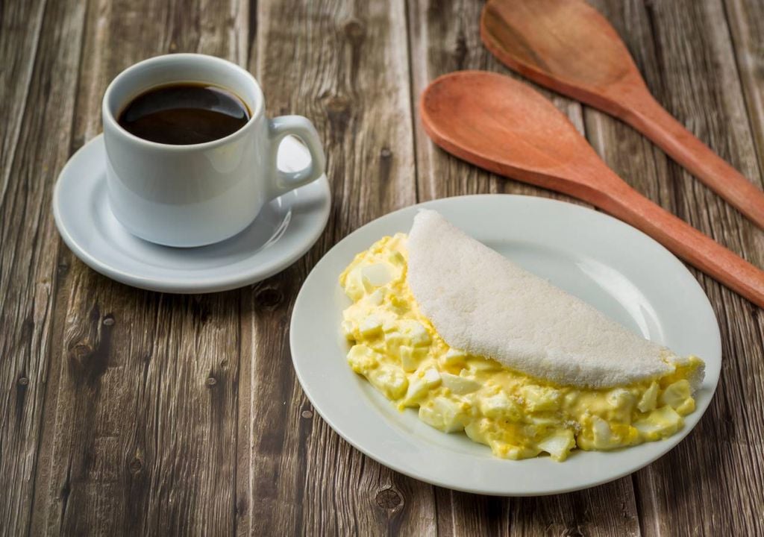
- how long is the white saucer located at (186, 263)
[centimetres] Reply in plain English.
- The real-world length of the white saucer located at (186, 263) comes to approximately 12.9cm.
- Tell me how wide the white plate located at (550, 256) is. [centimetres] Reply in plain English.
- The white plate located at (550, 256) has a width of 19.1cm.
- The white saucer located at (186, 263) — depth? [centimetres] Reply in plain English.
- Seen from the camera, the white saucer located at (186, 263) lies at a depth of 66.4cm.
- Check the length of the white flatbread located at (519, 313). [centimetres] Reply in plain English.
- The length of the white flatbread located at (519, 313) is about 13.9cm.
- How far into the scene is the white flatbread located at (519, 313), counting from the camera? [centimetres] Reply in plain English.
- From where the picture was taken, the white flatbread located at (519, 313) is about 60.0cm away.
